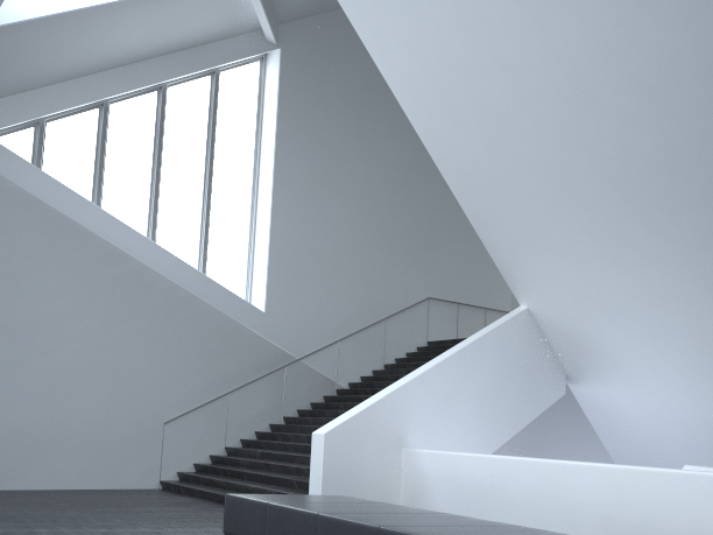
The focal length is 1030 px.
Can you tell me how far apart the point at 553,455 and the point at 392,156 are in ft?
27.8

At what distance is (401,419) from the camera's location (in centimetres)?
1555

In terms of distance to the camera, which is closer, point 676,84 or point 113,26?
point 676,84

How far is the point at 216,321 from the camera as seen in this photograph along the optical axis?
21.2m

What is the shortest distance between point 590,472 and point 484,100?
5.31 metres

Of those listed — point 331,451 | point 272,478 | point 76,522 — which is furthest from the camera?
point 272,478

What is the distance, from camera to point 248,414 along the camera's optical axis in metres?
21.6

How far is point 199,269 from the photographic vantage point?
21.7 meters

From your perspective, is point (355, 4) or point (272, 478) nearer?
point (355, 4)

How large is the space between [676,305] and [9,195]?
37.4ft

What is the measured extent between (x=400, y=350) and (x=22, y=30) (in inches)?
463

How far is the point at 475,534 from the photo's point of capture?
811cm

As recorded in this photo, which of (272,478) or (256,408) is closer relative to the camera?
(272,478)

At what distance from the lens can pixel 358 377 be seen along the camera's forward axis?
23.8m

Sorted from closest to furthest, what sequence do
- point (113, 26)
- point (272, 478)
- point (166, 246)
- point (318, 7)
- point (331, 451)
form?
point (331, 451) < point (272, 478) < point (113, 26) < point (166, 246) < point (318, 7)

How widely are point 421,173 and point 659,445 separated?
971 centimetres

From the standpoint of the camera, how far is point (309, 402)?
896 inches

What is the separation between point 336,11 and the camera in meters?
24.2

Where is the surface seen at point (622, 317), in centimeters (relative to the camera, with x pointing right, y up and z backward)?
(417, -79, -1612)

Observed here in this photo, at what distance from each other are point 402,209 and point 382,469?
1114 centimetres

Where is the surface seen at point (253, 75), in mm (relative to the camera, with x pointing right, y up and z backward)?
(-2289, 4269, -23155)

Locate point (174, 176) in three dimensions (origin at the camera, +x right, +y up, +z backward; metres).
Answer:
(-3.76, 1.87, -21.47)

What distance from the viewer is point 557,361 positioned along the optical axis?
19.7m
